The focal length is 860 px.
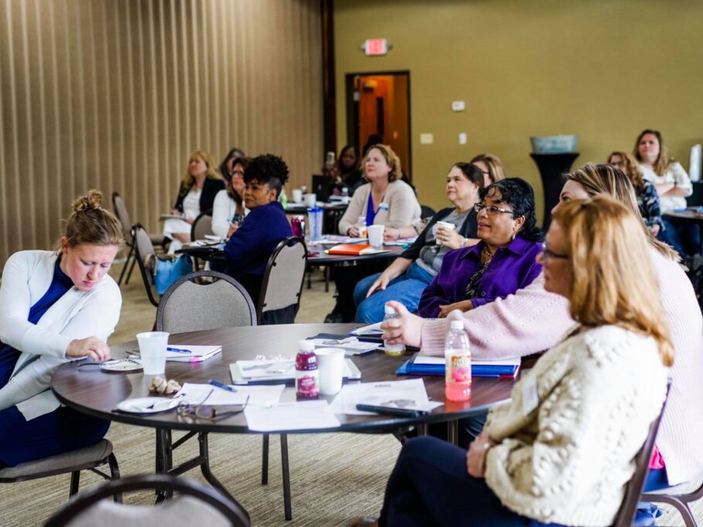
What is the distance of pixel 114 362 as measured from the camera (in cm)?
243

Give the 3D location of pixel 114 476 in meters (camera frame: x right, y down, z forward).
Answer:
(-0.66, 0.59, 2.41)

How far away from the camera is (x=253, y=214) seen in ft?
14.7

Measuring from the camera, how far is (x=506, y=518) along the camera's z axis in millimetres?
1710

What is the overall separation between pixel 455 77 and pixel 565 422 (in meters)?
11.2

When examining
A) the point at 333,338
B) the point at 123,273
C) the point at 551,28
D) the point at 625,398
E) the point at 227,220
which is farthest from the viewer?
the point at 551,28

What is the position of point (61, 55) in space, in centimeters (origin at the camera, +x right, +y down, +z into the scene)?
(-293, -210, 873)

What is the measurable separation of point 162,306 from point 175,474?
68cm

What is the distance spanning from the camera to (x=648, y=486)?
79.5 inches

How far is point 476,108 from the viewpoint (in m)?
12.2

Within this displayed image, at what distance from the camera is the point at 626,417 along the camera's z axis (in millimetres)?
1527

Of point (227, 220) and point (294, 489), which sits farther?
point (227, 220)

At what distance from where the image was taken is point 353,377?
7.18 ft

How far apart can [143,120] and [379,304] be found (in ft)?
21.0

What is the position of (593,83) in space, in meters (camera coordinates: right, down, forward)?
(3.26, -2.44, 11.55)

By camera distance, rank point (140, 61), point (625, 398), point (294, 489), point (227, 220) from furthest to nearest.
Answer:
point (140, 61) > point (227, 220) > point (294, 489) > point (625, 398)

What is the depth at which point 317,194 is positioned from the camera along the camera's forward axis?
9.09m

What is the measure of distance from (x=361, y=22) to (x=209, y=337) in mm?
10654

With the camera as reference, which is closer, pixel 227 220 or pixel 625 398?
pixel 625 398

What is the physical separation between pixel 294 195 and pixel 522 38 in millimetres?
5038

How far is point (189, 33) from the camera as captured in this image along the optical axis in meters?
10.5

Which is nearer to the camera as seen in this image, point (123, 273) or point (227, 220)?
point (227, 220)

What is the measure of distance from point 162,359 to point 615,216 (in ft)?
4.14
